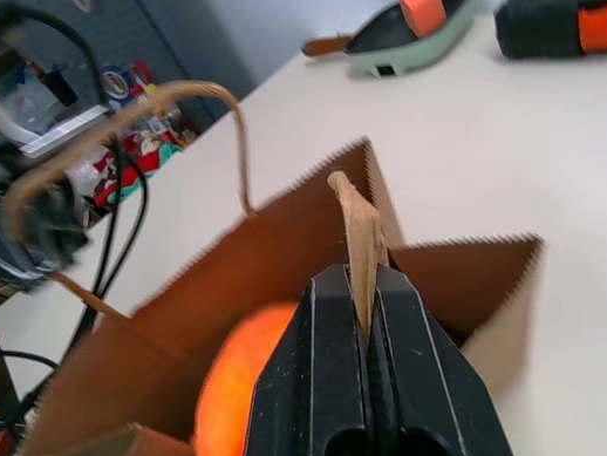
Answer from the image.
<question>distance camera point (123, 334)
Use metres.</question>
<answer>Close to 0.255 metres.</answer>
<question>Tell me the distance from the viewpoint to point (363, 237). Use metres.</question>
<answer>0.082 metres or so.</answer>
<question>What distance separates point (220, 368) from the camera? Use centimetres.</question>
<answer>Looks like 23.8 centimetres.</answer>
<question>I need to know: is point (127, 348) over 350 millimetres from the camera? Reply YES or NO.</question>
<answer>NO</answer>
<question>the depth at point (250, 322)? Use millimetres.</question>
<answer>Its depth is about 262 millimetres.</answer>
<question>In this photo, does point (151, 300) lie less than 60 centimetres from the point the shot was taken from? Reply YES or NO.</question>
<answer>YES</answer>
